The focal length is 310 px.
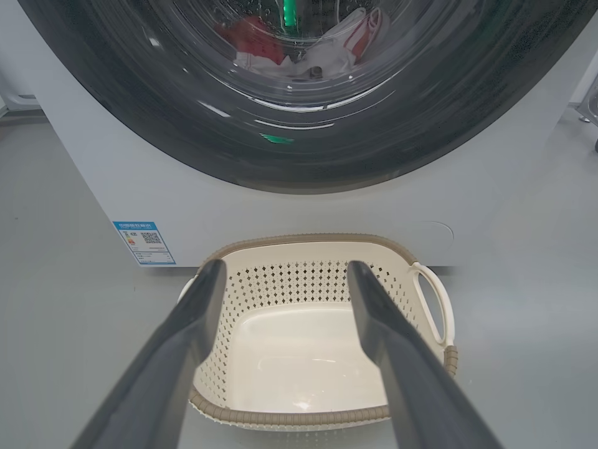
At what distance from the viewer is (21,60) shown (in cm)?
28.5

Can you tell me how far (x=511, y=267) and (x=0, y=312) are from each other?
2.690ft

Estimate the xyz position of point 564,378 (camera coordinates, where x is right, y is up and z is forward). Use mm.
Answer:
(374, -218, 412)

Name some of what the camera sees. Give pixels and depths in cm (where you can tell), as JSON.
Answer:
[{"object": "blue label", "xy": [144, 242]}, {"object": "washing machine door", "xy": [453, 124], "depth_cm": 28.3}, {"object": "clothes", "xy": [330, 49], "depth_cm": 30.4}]

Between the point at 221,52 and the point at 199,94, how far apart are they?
55 mm

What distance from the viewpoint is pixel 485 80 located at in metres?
0.26

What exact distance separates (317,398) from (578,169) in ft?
2.82

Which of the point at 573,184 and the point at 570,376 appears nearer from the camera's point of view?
the point at 570,376

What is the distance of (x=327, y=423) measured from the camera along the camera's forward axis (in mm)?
261

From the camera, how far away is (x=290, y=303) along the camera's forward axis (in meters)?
0.46

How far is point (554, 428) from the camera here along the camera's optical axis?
0.37m

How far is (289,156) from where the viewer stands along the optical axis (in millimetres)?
313

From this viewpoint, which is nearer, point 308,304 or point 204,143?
point 204,143

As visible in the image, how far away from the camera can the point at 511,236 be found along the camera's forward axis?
589 millimetres

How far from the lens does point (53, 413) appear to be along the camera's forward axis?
33.6 cm

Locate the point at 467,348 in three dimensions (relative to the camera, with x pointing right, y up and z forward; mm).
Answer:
(244, -180, 434)

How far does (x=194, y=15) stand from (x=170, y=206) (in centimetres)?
22.1

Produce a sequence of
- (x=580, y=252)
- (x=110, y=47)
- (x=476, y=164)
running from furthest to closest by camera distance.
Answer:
1. (x=580, y=252)
2. (x=476, y=164)
3. (x=110, y=47)
